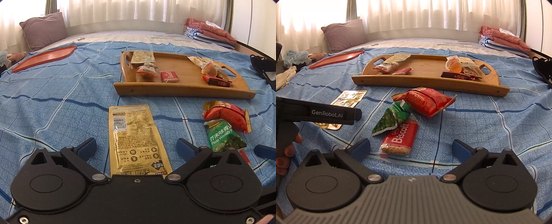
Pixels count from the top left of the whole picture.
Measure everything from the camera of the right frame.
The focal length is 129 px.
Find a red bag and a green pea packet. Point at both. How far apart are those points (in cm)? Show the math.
Red bag: pixel (424, 101), depth ≈ 17.6 cm
Green pea packet: pixel (391, 118), depth ≈ 15.8 cm
Difference in the image plane ≈ 4.7 cm
Depth difference = 17.6 - 15.8 = 1.8 cm
Distance = √(difference in the image plane² + depth difference²) = √(4.7² + 1.8²) = 5.0 cm
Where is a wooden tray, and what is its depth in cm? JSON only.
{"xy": [431, 82], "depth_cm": 26.4}
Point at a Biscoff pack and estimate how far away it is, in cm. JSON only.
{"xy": [401, 137], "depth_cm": 14.8}
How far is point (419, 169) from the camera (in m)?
0.122
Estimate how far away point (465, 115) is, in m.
0.195
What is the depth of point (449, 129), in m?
0.170
